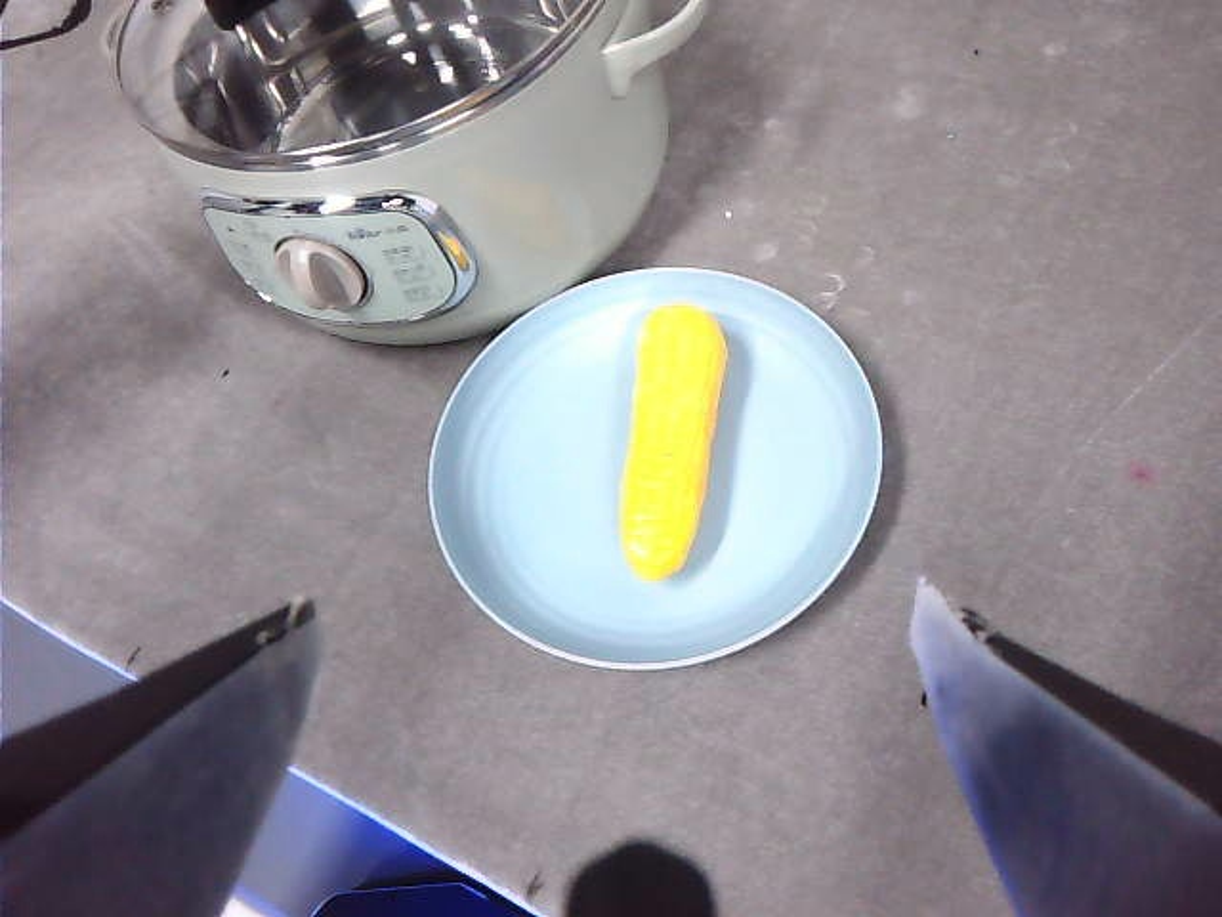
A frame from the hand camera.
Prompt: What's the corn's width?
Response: 0.036 metres wide.

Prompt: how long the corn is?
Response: I'd put the corn at 0.129 metres.

